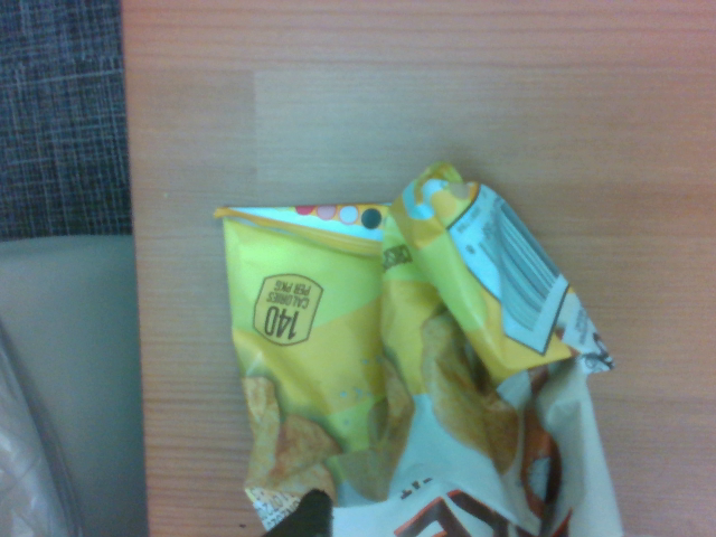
**Depth estimate for pixel <1, 101>, please. Answer in a sentence.**
That's 68.6 centimetres.

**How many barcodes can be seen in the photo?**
There is one barcode.

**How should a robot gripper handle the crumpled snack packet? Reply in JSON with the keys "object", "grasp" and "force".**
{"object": "crumpled snack packet", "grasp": "pinch a raised fold of the packet between the fingers", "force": "gentle"}

**pixel <82, 177> further from lens than the chip bag at <369, 358>
Write 1 for yes and 0 for no.**
1

**What's the additional depth of pixel <128, 309> compared with pixel <630, 204>? Tell me briefly.**
About 33.7 centimetres.

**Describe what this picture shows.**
A crumpled yellow, green and white snack bag lies upside down on a wooden surface, with dark woven fabric and a grey surface at the left edge.

